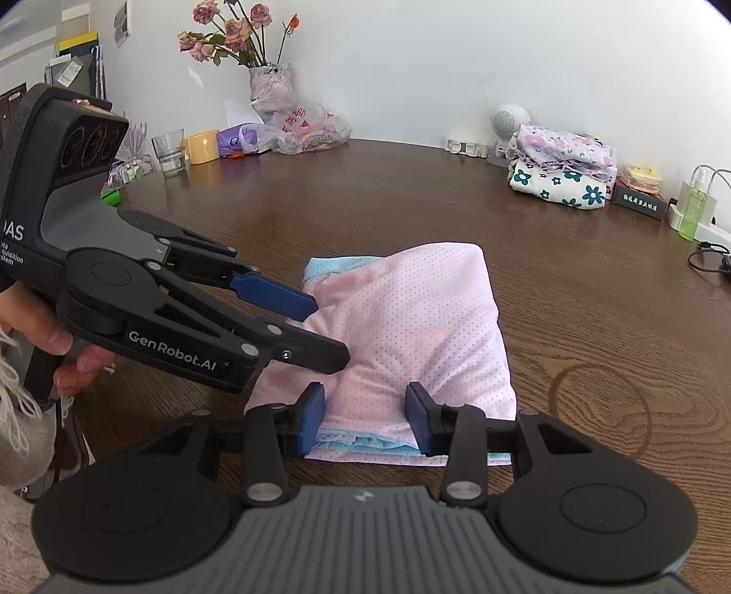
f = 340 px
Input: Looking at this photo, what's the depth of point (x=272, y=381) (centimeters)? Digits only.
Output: 18.2
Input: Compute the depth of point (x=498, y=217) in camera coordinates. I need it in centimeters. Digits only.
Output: 38.1
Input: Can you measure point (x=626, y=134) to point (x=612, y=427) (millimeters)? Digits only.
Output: 619
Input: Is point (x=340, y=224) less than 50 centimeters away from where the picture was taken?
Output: yes
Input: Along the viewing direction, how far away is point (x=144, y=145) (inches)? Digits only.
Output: 66.9
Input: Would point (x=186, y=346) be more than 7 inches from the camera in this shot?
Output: no
